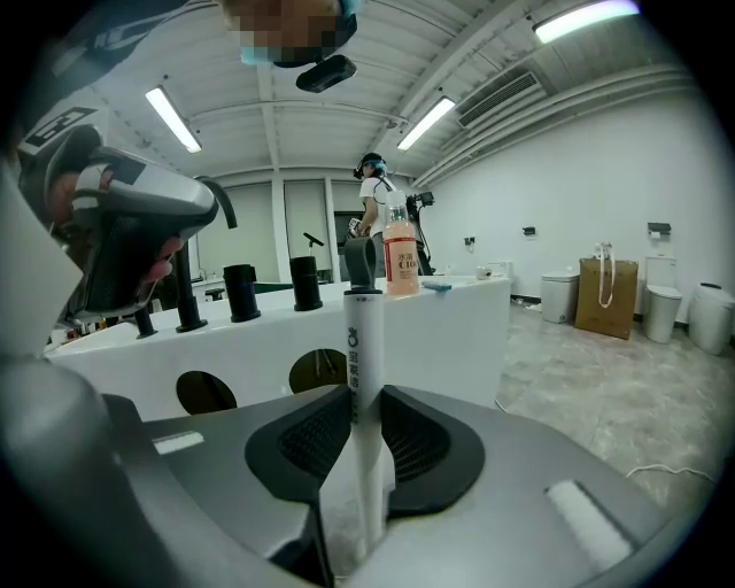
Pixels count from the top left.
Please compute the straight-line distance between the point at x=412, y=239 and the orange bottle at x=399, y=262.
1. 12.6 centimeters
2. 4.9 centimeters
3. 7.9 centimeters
2
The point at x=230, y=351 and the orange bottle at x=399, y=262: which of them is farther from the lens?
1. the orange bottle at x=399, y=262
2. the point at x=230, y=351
1
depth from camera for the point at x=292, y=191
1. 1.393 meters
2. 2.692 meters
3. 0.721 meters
2
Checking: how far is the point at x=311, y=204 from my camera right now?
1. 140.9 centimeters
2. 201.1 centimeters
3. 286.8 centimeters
3
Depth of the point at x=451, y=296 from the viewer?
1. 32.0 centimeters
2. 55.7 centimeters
1
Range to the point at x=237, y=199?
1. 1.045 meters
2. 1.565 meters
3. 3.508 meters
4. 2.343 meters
4
